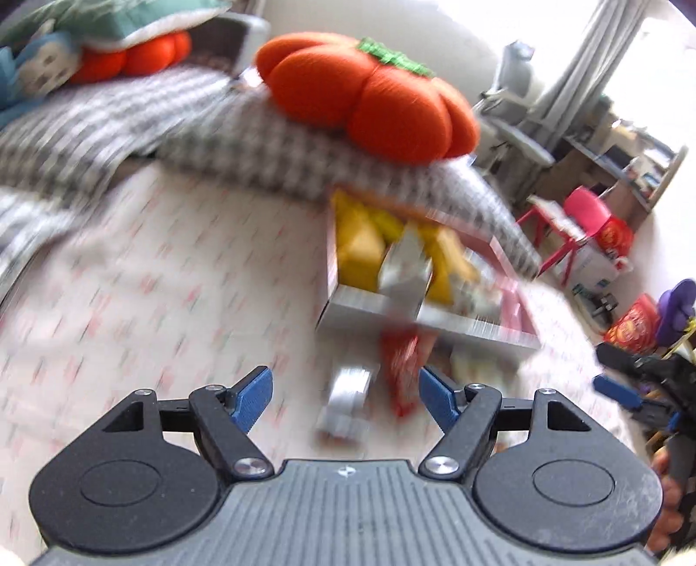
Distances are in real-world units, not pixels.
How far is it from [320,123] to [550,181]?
2.256m

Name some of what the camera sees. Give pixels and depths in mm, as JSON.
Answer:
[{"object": "silver packet", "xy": [346, 401], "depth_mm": 222}, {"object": "red packet", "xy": [400, 370], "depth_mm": 248}]

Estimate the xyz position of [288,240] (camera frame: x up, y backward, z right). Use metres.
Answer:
(0.059, -0.340, -0.061)

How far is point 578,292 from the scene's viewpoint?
149.2 cm

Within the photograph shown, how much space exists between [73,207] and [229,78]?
1.753 feet

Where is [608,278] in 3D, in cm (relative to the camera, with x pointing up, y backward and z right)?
(9.5, -134.8, 145.9)

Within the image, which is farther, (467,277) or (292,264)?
(467,277)

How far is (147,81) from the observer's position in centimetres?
38.5

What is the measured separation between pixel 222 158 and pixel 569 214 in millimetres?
1817

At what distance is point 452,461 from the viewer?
0.060 m

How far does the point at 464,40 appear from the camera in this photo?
61.33 inches

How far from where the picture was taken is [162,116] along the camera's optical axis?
0.357m

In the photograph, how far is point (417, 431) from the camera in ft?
0.796

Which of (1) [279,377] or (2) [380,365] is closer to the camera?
(1) [279,377]

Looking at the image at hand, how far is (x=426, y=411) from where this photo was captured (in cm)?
25.8

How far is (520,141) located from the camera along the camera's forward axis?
1437mm

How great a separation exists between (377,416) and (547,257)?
73.35 inches
